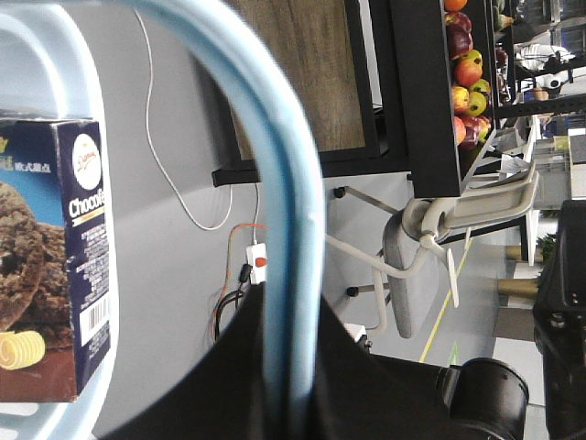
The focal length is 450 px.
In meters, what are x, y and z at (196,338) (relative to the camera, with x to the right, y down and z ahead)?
(-0.264, 0.426, 1.392)

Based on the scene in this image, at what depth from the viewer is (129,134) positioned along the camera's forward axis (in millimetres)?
1198

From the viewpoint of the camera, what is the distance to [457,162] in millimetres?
1025

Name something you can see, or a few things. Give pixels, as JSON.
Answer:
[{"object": "power strip", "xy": [258, 261]}]

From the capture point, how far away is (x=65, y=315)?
0.195 m

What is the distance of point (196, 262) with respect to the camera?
4.581ft

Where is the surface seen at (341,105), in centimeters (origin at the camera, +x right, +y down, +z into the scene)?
(15.7, -24.7, 118.8)

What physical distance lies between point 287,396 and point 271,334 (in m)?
0.012

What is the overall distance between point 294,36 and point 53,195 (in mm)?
1101

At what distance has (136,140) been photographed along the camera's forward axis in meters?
1.215

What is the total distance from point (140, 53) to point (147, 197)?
15.40 inches

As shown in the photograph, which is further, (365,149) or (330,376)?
(365,149)

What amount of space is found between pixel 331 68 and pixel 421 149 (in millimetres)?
317

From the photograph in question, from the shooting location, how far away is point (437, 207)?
1.582 metres

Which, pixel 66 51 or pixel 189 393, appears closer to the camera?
pixel 189 393

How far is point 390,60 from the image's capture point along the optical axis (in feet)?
3.350

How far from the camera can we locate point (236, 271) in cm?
156.1

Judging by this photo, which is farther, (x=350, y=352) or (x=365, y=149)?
(x=365, y=149)
